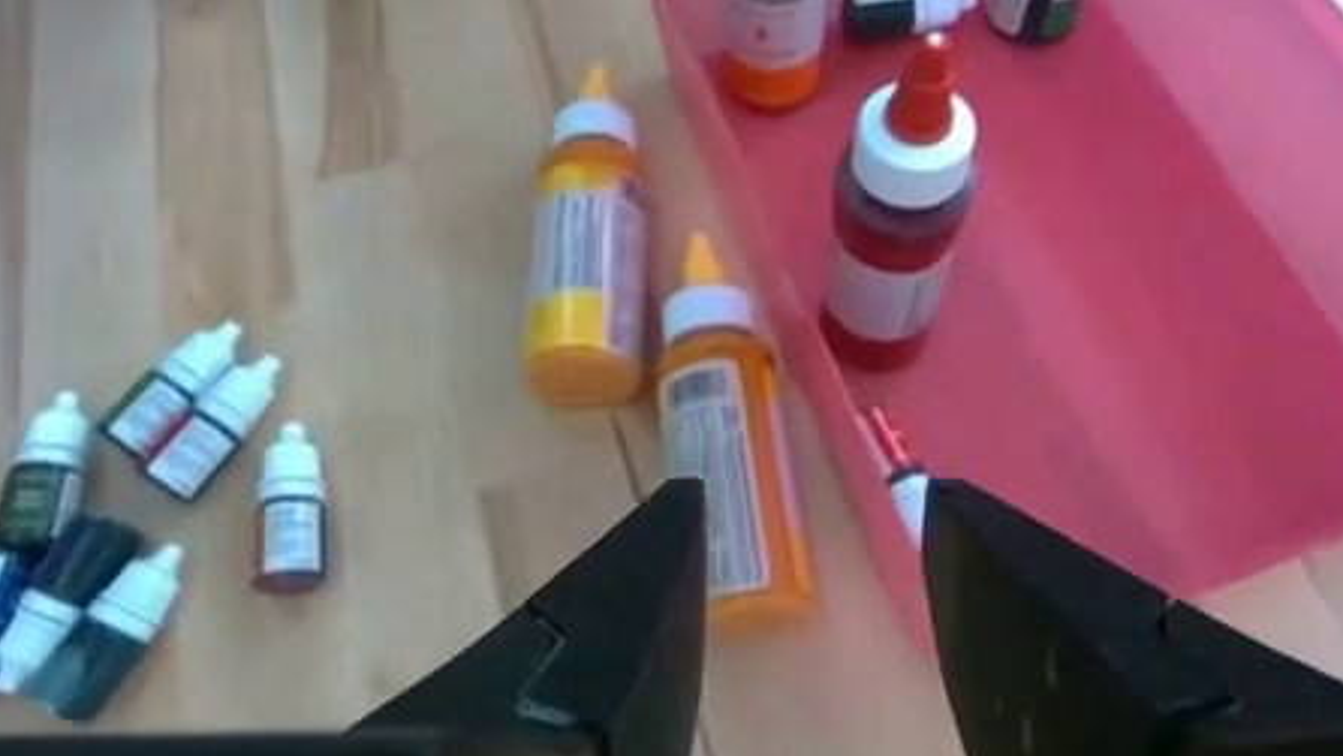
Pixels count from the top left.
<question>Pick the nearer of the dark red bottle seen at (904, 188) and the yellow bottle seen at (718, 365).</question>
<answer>dark red bottle</answer>
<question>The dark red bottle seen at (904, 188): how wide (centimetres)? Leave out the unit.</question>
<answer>3.2</answer>
